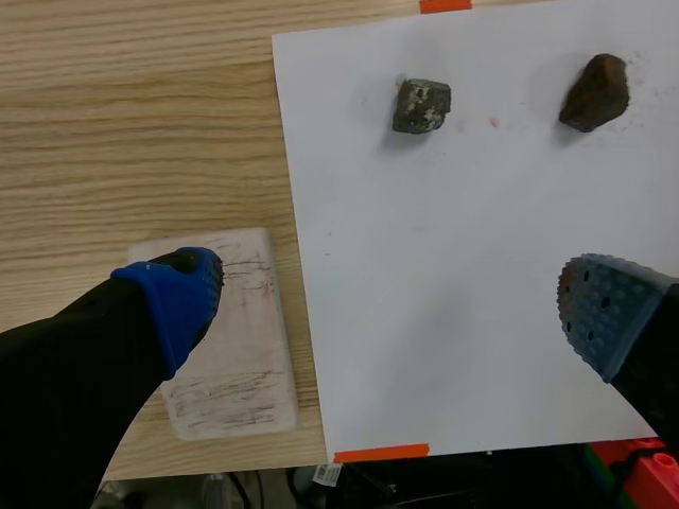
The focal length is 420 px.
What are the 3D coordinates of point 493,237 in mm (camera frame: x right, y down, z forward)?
(69, -12, 191)

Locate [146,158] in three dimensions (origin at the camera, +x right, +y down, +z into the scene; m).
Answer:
(-0.086, -0.045, 0.181)

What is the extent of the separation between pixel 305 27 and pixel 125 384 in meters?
0.150

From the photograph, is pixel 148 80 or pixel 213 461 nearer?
pixel 148 80

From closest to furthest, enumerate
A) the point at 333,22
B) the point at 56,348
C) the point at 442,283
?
the point at 56,348, the point at 333,22, the point at 442,283

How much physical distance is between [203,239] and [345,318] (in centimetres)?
7.5

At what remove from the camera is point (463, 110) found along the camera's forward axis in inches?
6.91

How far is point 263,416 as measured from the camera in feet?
0.663

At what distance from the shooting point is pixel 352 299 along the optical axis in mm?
199

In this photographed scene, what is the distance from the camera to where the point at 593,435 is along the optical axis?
22.2 centimetres

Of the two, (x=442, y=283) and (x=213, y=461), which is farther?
(x=213, y=461)

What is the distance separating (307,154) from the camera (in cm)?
18.0

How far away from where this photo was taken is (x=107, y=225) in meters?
0.189

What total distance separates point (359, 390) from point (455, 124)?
136 mm

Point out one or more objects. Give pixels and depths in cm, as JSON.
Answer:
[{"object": "paper", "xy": [456, 266], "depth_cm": 19.5}]

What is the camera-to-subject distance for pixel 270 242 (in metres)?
0.185

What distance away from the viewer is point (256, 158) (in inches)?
7.13

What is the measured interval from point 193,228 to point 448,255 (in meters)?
0.117
